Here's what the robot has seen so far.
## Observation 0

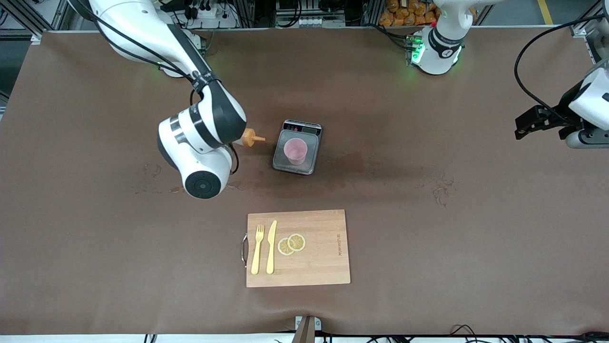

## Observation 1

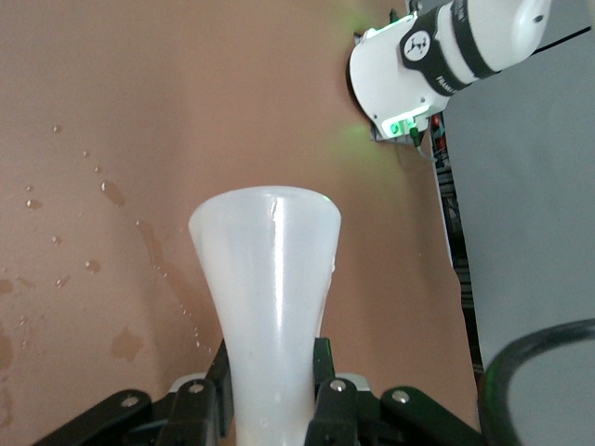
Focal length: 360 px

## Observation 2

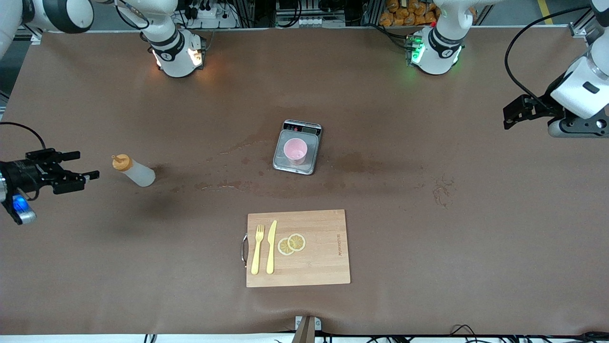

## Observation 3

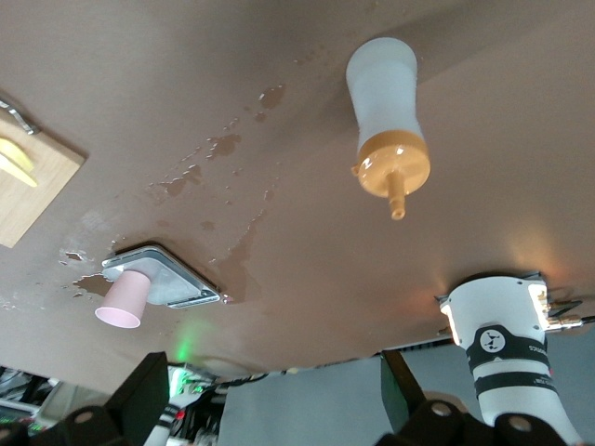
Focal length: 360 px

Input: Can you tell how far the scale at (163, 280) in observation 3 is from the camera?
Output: 0.678 m.
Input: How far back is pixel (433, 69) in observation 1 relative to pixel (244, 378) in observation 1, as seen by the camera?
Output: 0.352 m.
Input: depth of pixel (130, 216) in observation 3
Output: That's 0.598 m.
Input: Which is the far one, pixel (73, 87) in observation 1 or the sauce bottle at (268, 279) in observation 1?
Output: Pixel (73, 87) in observation 1 is the farther one.
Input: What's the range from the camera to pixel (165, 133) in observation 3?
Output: Roughly 0.458 m from the viewpoint.
